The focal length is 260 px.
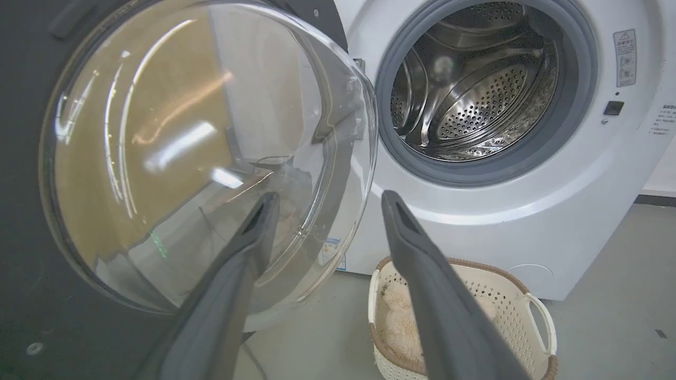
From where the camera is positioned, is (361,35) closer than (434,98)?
Yes

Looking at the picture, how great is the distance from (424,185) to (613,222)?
1.163ft

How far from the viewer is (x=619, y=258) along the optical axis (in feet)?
2.330

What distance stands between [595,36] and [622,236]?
79.9 centimetres

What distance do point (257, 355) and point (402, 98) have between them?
77.9 cm

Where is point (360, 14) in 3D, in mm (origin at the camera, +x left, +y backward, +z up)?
(-37, -387, 261)

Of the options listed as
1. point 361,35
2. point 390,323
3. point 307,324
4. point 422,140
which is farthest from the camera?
point 422,140

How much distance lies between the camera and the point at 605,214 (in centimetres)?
45.2

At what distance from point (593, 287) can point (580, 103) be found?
55.1cm

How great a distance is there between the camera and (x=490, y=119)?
2.498 feet

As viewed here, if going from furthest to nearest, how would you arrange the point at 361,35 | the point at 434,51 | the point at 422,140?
the point at 422,140 > the point at 434,51 > the point at 361,35

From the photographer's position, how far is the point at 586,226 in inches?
18.66

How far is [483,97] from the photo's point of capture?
0.746 metres

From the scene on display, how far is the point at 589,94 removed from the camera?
37.6 centimetres

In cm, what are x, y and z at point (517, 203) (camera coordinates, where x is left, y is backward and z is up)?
(-35.4, -49.7, -3.7)

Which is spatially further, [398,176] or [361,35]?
[398,176]

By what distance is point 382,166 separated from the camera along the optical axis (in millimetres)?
519

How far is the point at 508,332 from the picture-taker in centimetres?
49.5

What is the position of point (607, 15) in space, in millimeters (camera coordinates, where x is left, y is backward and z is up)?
(-370, -322, 235)

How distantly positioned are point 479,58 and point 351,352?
0.809 meters

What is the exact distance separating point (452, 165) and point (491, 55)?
0.404 metres

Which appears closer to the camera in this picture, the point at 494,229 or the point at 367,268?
the point at 494,229

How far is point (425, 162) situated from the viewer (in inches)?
20.06
